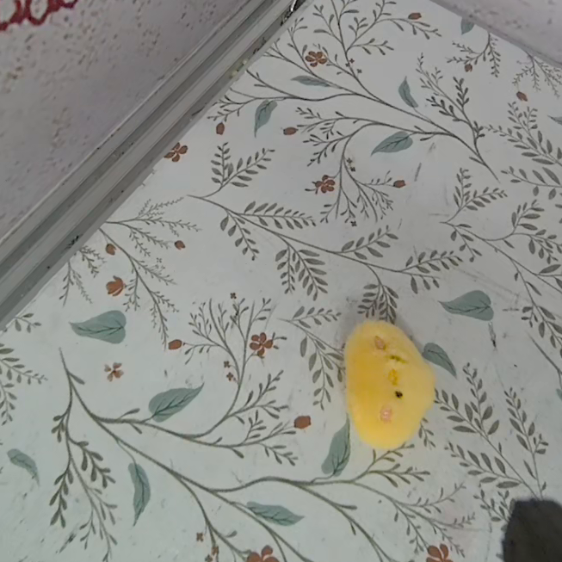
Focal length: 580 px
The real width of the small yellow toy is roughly 5 cm.
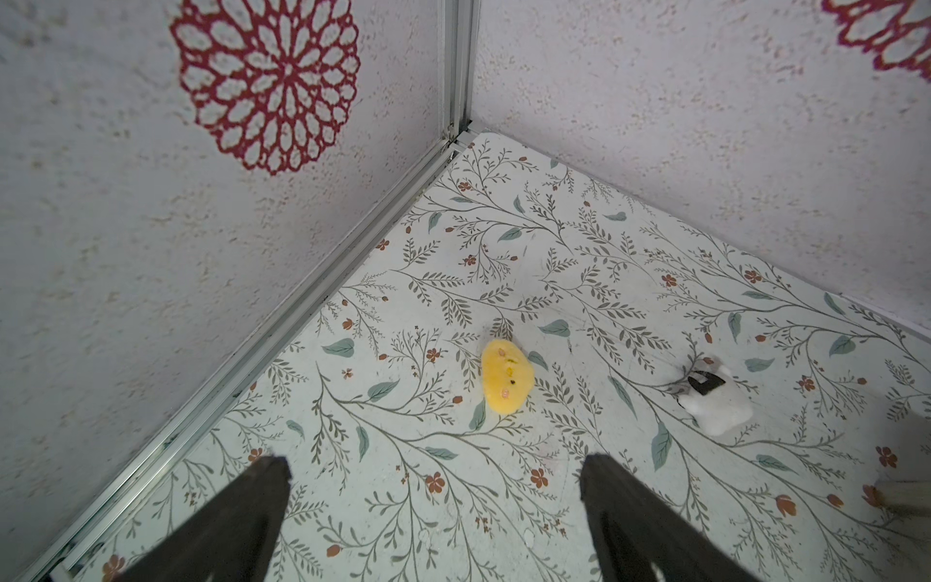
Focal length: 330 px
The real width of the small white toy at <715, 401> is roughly 5 cm.
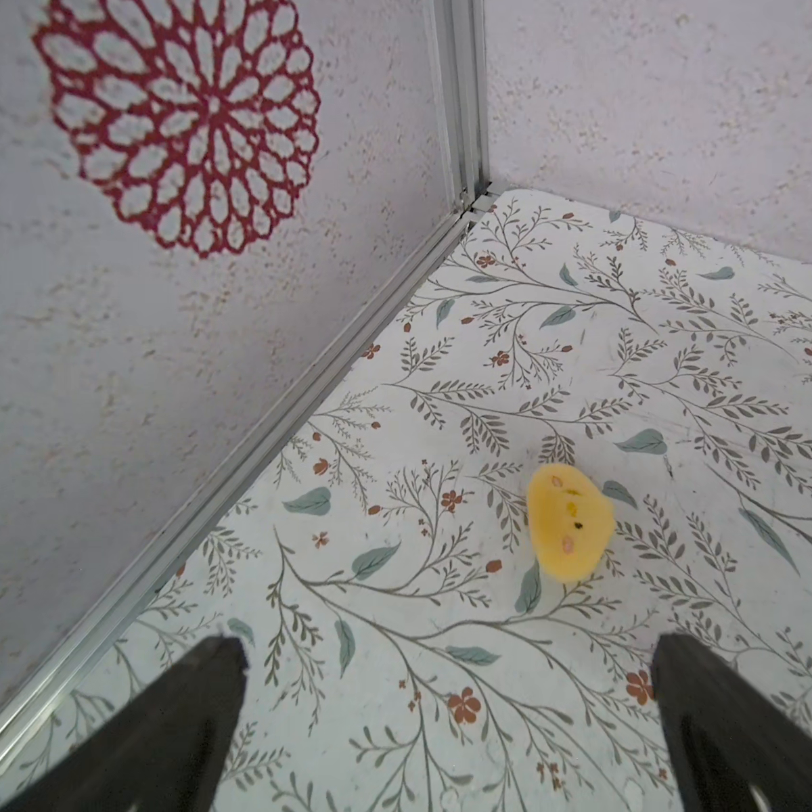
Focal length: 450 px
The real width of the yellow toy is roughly 5 cm.
